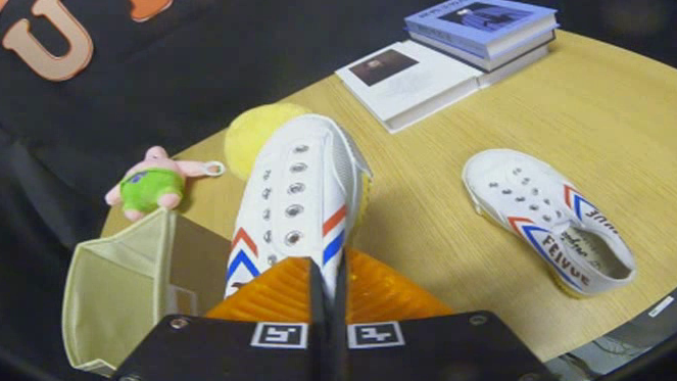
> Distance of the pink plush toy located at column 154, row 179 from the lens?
18.2in
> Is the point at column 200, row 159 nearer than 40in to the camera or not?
Yes
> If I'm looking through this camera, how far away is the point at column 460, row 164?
12.7in
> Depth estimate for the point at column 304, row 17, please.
23.4in
